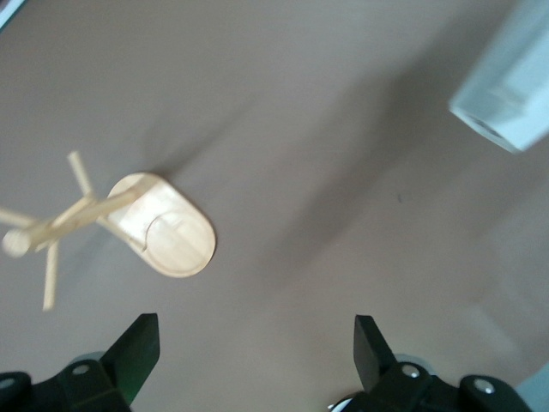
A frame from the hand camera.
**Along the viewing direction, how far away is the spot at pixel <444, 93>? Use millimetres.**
596 millimetres

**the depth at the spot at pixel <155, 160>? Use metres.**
0.599 metres

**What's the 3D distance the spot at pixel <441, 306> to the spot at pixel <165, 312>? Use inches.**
22.1 inches

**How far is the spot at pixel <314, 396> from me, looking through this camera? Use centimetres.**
70.9 centimetres

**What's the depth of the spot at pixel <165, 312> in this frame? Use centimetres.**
65.7 centimetres

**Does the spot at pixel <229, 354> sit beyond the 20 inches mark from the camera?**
yes

